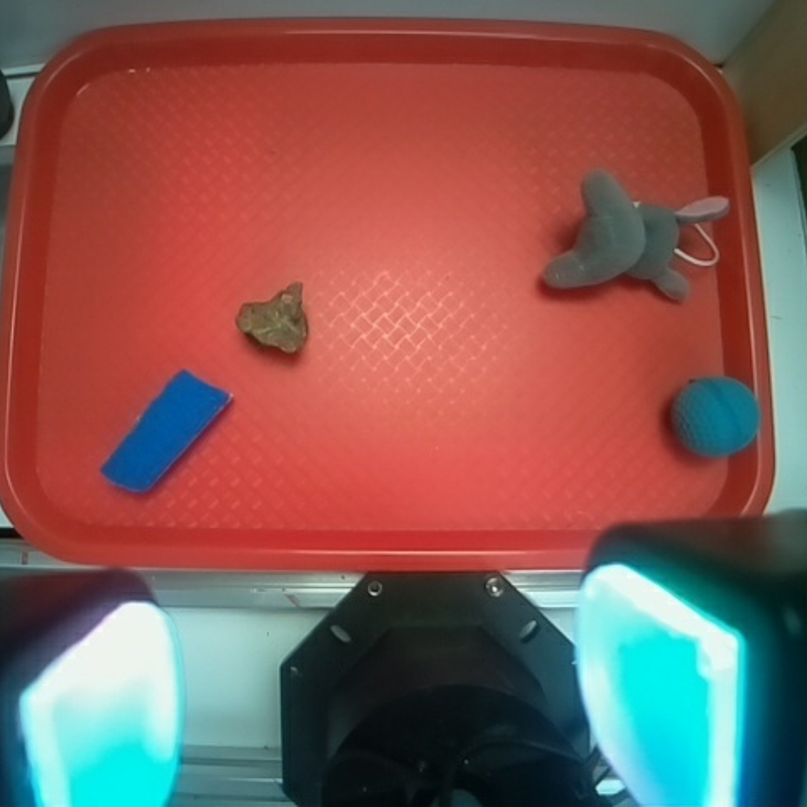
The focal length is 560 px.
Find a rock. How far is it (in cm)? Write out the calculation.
Location: (273, 316)
Edge pixels: (239, 327), (304, 317)
Apparent size = √((304 − 239)² + (327 − 317)²) = 66 px
Real size ≈ 3.2 cm
Depth = focal length × real size ÷ apparent size = 560 × 3.2 ÷ 66 = 27.2 cm
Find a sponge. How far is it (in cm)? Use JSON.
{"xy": [165, 432], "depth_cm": 28.2}
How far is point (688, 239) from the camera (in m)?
0.300
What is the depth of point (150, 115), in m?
0.311
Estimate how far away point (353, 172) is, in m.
0.308
